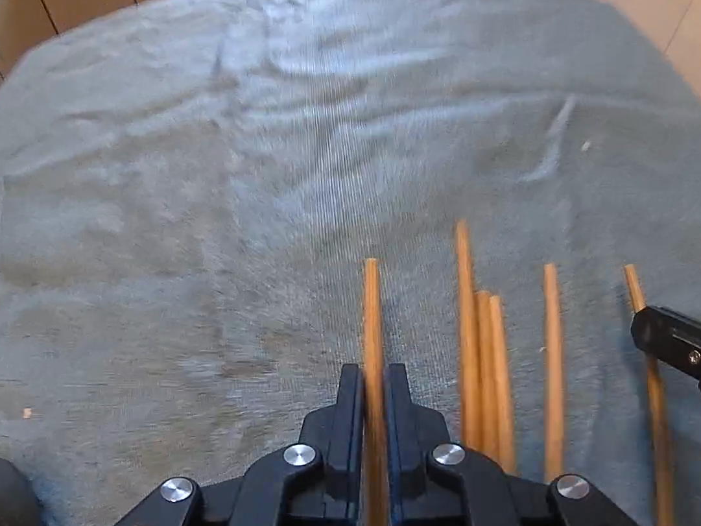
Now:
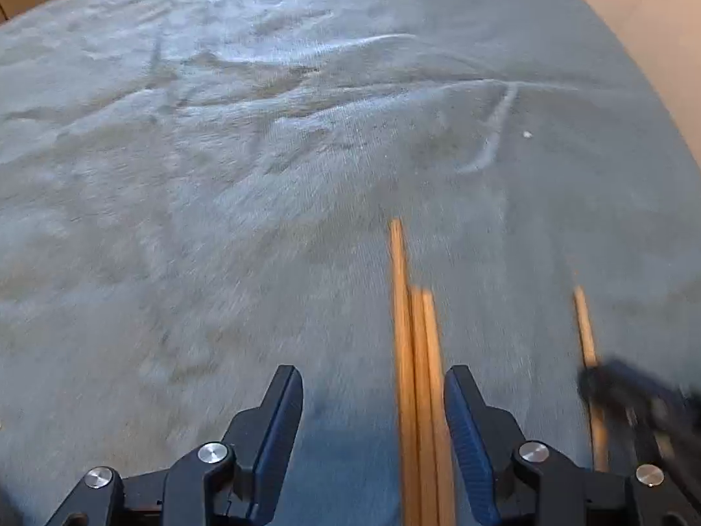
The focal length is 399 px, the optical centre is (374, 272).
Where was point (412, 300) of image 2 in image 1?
[478, 304]
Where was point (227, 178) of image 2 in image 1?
[290, 179]
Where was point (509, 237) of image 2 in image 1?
[573, 245]
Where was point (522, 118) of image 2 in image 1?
[581, 131]
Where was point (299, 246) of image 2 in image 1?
[363, 247]
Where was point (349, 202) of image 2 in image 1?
[413, 205]
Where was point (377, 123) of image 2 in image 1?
[439, 131]
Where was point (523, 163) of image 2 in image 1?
[584, 173]
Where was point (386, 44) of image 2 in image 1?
[444, 59]
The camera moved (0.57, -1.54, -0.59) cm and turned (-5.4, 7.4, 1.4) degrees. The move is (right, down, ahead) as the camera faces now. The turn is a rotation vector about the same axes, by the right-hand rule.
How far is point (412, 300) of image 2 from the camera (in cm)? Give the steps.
Same point in image 1: (478, 304)
Lens distortion: small
Corrected for the turn = (478, 304) rotated by (5.4, -7.4, -1.4) degrees = (425, 264)
Disparity in y = 264 - 300 = -36 px
Pixels from centre = 264 - 272 = -8 px
Depth = (focal length · move down - pixels from centre · move ahead) / disparity = (399 · (-1.54) - (-8) · (-0.59)) / (-36) = (-614.46 - 4.72) / (-36) = -619.18 / (-36) = 17.2 cm
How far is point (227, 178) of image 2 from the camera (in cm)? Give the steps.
Same point in image 1: (290, 179)
Lens distortion: too large to triangulate
Depth by eye ≈ 18.3 cm
